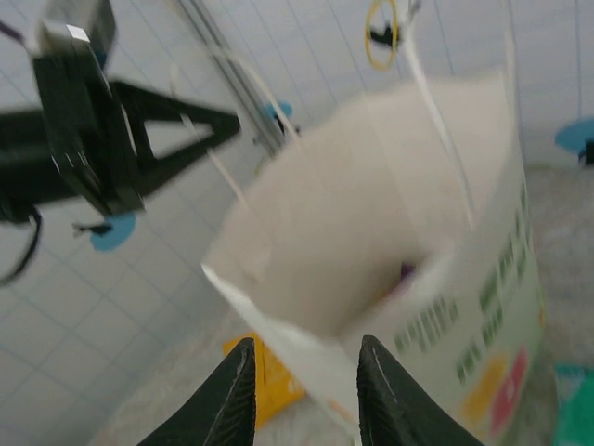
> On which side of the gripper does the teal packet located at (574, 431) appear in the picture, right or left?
right
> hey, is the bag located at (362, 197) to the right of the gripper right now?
yes
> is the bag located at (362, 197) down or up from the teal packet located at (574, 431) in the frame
up
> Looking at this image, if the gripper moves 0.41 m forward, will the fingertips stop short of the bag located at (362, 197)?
no
